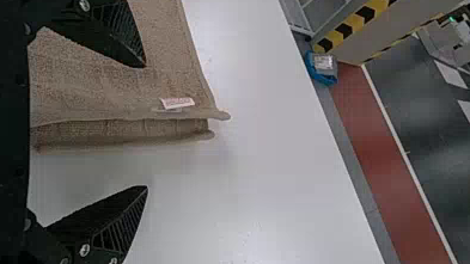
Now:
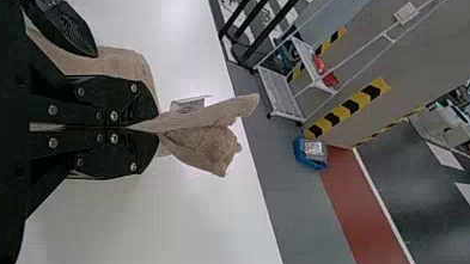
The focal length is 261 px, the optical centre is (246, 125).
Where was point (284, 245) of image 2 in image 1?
hidden
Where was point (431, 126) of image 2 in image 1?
[441, 43]
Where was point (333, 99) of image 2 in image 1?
[346, 7]
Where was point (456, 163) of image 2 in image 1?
[461, 81]
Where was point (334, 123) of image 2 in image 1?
[345, 35]
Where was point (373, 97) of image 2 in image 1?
[392, 1]
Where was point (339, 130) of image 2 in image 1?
[350, 43]
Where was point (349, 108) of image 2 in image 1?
[364, 16]
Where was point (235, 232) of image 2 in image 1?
[283, 89]
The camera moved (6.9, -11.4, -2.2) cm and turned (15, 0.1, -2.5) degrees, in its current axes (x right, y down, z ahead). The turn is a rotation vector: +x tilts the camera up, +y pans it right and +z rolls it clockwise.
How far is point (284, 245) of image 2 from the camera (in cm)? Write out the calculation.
In image 1: hidden, so can't triangulate
Depth ~ 159.2 cm
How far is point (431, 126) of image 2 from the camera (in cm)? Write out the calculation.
In image 1: (441, 43)
Lens distortion: small
Without the rotation = (441, 43) rotated by (-15, -0.1, 2.5) degrees = (434, 122)
Parallax in y = 122 - 126 = -4 px, too small to triangulate
Depth ~ 590.6 cm
